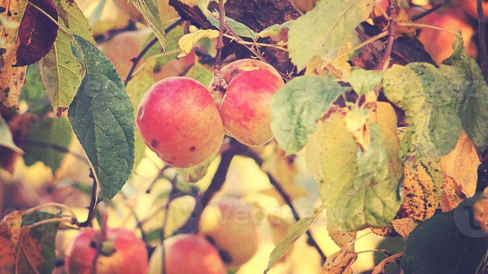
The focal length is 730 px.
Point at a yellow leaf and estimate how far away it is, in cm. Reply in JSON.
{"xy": [6, 51], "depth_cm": 46.5}
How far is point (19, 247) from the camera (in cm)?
51.2
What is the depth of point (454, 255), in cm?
41.4
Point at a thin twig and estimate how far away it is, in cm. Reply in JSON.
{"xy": [481, 28], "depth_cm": 57.1}
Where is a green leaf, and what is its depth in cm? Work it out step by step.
Position in the image: (104, 120)
Edge pixels: (87, 41), (115, 194)
Apparent size = sqrt((115 - 87)^2 + (194 - 41)^2) = 156 px
Physical size ≈ 9.5 cm
Distance = focal length * physical size / apparent size = 730 * 9.5 / 156 = 44.5 cm
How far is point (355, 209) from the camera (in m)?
0.368
